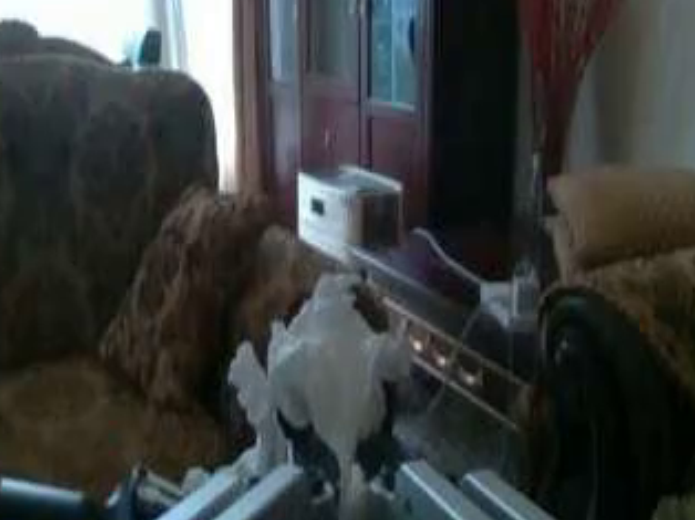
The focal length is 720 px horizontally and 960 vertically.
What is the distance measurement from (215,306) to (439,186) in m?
1.39

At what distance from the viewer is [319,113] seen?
3.38 metres

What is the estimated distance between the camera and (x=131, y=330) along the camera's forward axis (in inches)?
65.32

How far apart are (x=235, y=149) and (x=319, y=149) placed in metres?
0.79

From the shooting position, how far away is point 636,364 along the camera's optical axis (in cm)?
139.1

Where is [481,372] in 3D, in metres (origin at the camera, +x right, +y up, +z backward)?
(0.342, -0.215, -1.903)

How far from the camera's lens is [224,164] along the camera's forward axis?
13.182ft

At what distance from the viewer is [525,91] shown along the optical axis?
281.3 centimetres

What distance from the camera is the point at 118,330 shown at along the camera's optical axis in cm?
171.1

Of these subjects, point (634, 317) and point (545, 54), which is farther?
point (545, 54)

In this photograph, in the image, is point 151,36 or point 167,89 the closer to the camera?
point 167,89

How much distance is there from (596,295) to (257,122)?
110.95 inches

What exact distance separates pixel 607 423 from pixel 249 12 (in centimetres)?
291.1

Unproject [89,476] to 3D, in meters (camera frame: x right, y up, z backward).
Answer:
(-0.477, -0.299, -1.307)

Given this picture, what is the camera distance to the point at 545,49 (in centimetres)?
241.4

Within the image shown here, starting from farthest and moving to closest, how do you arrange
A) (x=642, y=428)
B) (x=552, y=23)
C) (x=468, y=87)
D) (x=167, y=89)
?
(x=468, y=87) > (x=552, y=23) > (x=167, y=89) > (x=642, y=428)

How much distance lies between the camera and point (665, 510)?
1.32 m
